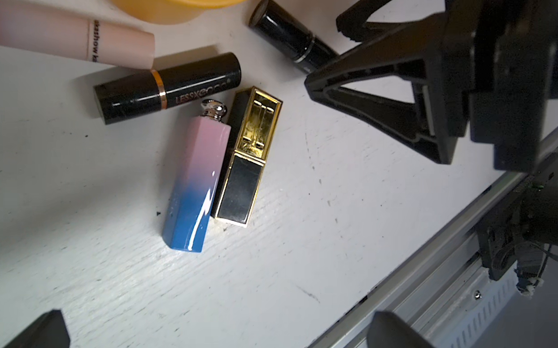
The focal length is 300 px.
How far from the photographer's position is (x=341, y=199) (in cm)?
25.1

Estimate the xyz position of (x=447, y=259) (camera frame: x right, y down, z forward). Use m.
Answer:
(0.166, 0.080, 0.346)

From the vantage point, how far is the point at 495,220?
1.236 feet

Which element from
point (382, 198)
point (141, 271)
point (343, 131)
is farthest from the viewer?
point (382, 198)

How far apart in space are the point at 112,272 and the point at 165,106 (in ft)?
0.295

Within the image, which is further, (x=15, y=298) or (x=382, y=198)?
(x=382, y=198)

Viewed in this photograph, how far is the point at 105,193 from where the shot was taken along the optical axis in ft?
0.486

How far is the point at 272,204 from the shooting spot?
213mm

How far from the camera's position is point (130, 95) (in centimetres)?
13.5

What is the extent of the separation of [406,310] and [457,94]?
9.42 inches

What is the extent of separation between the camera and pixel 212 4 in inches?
4.20

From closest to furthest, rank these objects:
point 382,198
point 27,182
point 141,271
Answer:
1. point 27,182
2. point 141,271
3. point 382,198

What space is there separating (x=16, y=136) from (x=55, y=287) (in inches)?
2.89

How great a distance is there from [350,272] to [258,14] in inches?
7.85

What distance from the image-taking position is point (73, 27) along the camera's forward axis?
0.119 meters

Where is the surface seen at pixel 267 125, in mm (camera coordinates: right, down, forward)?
(-8, -27, 179)

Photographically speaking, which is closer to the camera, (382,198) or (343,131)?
(343,131)

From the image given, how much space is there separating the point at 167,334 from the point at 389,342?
0.450 ft

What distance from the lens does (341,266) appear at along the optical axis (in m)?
0.258

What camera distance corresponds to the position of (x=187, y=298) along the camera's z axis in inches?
7.19

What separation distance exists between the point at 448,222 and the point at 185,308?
279 millimetres

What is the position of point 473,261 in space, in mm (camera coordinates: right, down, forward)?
(208, 89, 380)
